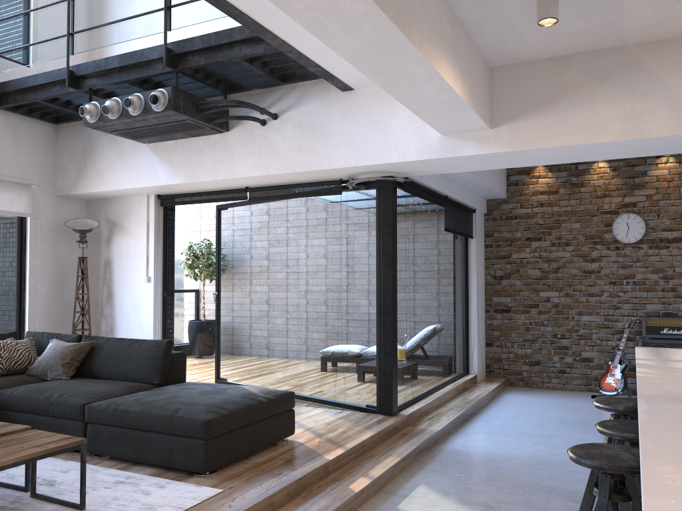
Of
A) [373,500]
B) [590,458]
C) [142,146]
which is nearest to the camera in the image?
[590,458]

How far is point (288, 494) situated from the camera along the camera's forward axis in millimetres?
3299

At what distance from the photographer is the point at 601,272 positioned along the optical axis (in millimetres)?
7146

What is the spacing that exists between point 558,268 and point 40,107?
6.08 metres

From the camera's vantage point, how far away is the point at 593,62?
154 inches

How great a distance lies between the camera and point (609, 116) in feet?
12.7

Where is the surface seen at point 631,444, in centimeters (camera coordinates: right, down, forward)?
(139, 86, 281)

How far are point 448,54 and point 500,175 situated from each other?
4.32 m

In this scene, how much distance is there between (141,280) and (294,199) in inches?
71.9

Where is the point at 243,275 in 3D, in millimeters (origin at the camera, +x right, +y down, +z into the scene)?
(-1070, 116, 6477)

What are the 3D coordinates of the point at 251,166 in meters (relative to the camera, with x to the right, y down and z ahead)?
(-0.77, -0.85, 5.10)

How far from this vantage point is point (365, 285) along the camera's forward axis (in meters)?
5.27

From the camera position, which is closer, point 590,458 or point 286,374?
point 590,458

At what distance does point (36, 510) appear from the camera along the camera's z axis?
292cm

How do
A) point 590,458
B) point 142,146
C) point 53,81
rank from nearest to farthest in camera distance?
1. point 590,458
2. point 53,81
3. point 142,146

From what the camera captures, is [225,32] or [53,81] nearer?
[225,32]

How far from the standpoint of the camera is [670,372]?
278 cm

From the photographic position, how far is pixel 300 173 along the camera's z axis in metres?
4.98

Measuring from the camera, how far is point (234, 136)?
17.0 ft

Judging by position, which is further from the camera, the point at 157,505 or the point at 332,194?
the point at 332,194

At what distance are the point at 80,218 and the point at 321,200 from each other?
264 centimetres

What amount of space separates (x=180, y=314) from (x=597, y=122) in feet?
23.8

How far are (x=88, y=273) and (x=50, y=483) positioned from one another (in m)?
3.58
